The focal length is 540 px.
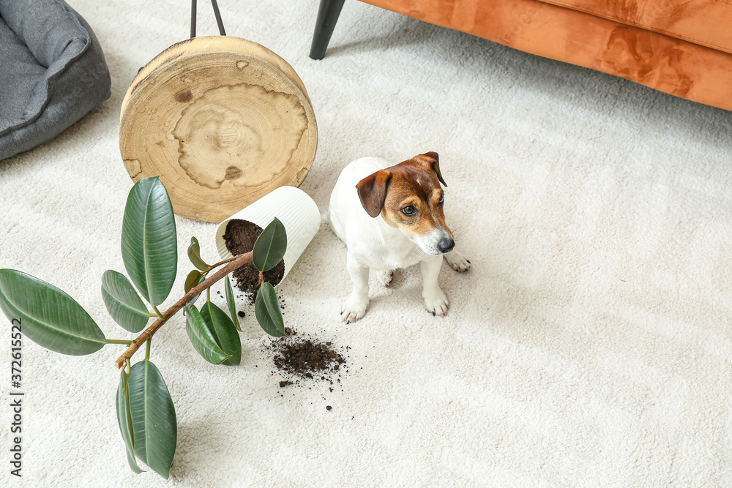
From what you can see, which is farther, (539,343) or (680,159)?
(680,159)

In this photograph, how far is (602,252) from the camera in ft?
5.14

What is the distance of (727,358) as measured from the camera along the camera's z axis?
1.39 m

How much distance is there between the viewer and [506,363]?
54.0 inches

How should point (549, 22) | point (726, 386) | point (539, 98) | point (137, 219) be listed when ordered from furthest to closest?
point (539, 98) > point (549, 22) > point (726, 386) > point (137, 219)

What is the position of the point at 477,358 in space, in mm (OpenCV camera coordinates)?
(287, 294, 1378)

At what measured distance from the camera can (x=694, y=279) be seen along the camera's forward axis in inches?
59.9

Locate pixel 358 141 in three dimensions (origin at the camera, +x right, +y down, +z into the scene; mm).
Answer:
(-26, -341, 1782)

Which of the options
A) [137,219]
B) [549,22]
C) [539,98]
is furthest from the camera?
[539,98]

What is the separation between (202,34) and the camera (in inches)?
80.0

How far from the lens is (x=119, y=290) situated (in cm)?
113

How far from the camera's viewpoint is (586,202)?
5.46 ft

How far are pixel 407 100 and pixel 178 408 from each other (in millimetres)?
1238

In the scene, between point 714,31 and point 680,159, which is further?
point 680,159

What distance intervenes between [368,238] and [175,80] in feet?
2.04

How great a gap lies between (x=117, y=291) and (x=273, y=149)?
59 centimetres

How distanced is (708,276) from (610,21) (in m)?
0.79

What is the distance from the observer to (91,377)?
4.32 feet

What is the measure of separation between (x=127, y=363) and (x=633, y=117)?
176cm

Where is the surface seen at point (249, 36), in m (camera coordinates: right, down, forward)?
(-0.44, -0.79, 2.03)

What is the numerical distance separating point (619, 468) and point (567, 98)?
1.24 metres

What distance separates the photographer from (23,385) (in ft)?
4.27

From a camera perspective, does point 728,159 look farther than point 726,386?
Yes
